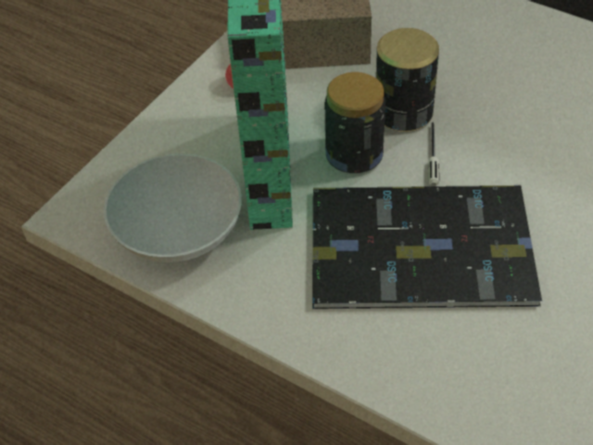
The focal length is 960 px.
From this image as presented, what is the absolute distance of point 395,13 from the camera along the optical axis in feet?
4.416

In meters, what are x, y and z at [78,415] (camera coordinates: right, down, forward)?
(-0.414, 0.367, 1.827)

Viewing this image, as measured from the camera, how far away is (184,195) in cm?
112.8

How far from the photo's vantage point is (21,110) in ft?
7.827

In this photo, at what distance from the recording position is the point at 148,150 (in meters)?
1.188

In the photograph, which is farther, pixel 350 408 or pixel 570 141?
pixel 570 141

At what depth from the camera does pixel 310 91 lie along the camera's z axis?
124.8 cm

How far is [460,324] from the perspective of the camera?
100.5 cm

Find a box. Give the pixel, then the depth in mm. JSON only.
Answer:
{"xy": [261, 109], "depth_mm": 957}

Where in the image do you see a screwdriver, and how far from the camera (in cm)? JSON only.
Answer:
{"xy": [433, 163], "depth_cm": 113.8}

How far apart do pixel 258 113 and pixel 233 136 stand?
24.1 centimetres

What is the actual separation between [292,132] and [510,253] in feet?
1.049

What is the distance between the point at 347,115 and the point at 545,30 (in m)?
0.396

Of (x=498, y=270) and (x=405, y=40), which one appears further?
(x=405, y=40)

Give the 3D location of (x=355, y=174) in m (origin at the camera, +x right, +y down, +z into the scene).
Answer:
(0.071, -0.057, 1.149)

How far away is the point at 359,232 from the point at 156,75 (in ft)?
4.895

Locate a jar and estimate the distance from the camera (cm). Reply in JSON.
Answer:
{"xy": [354, 122], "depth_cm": 107.9}

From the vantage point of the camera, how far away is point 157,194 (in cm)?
112.6

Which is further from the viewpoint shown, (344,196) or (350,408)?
(344,196)

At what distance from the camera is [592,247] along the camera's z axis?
106.4cm
